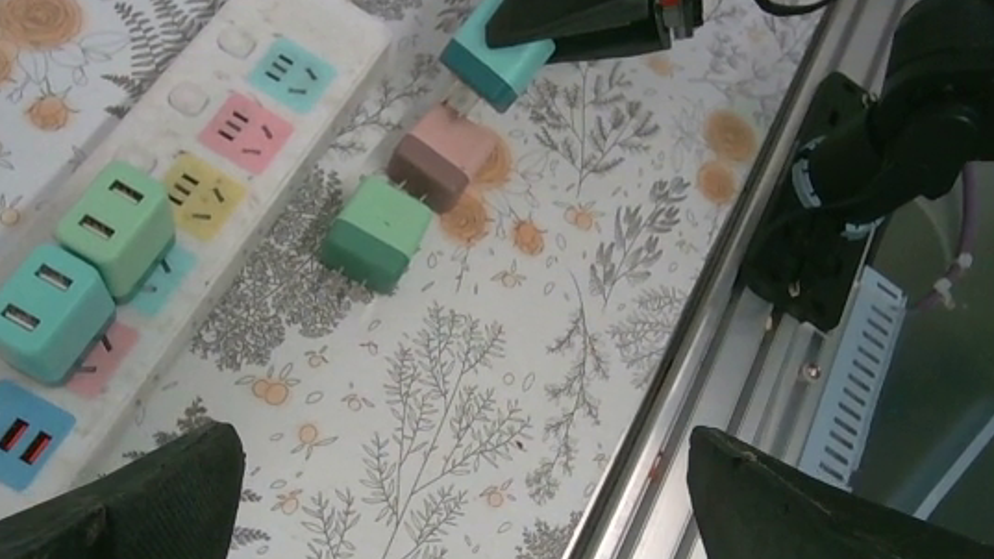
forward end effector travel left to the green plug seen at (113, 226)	12.4 centimetres
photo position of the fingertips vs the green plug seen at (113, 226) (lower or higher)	lower
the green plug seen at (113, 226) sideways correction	13.0 centimetres left
